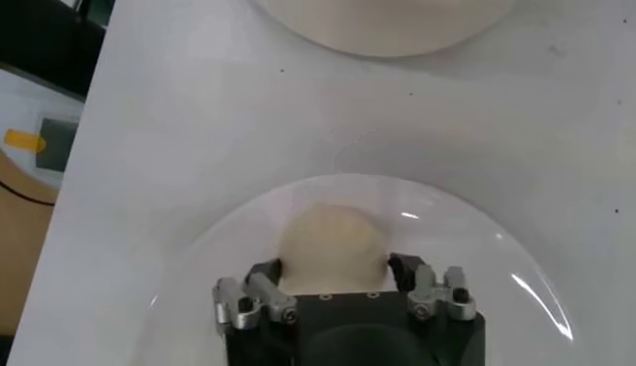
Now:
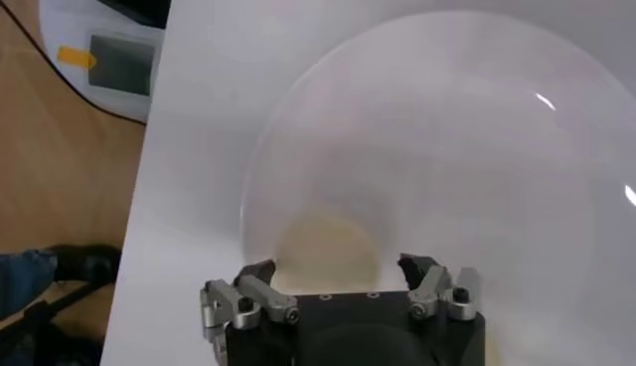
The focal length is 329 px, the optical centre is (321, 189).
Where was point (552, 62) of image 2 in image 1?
[452, 215]
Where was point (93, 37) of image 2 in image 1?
[45, 120]
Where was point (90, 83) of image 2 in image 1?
[37, 165]
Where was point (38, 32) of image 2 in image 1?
out of view
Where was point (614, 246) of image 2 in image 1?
out of view
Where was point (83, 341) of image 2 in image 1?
out of view
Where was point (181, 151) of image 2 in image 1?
[68, 310]
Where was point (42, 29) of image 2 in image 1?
out of view
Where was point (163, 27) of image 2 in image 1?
hidden
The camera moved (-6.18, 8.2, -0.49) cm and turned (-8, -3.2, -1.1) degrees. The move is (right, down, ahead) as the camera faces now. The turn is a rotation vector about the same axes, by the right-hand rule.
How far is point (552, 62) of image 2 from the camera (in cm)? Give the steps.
In image 1: (452, 215)
Lens distortion: small
Without the rotation = (452, 215) rotated by (8, 3.2, 1.1) degrees = (473, 172)
Shift in y = 172 - 62 = 110 px
Pixels from centre = 172 - 189 = -17 px
Depth = (focal length * move down - pixels from centre * move ahead) / shift = (329 * 8.2 - (-17) * (-0.49)) / 110 = (2697.8 - 8.33) / 110 = 2689.47 / 110 = 24.4 cm
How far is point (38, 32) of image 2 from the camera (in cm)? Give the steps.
In image 1: out of view, so can't triangulate
Depth by eye ≈ 100.6 cm
